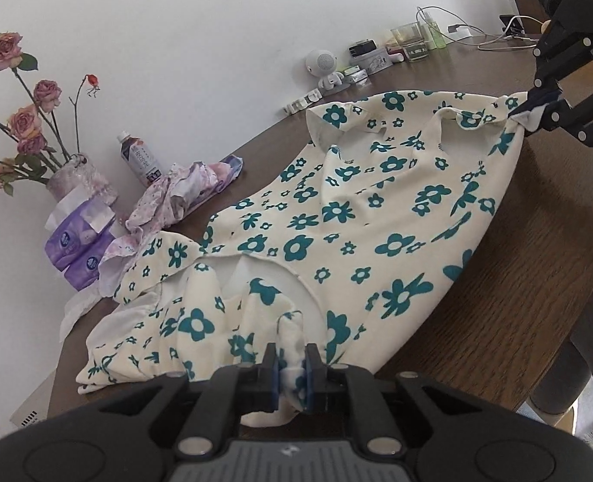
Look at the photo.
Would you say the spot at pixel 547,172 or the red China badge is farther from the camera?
not in the image

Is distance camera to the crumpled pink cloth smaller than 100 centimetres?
yes

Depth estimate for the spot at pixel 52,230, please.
51.5 centimetres

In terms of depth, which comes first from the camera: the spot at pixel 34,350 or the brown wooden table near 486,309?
the brown wooden table near 486,309

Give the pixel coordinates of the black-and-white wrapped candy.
no black-and-white wrapped candy in this image

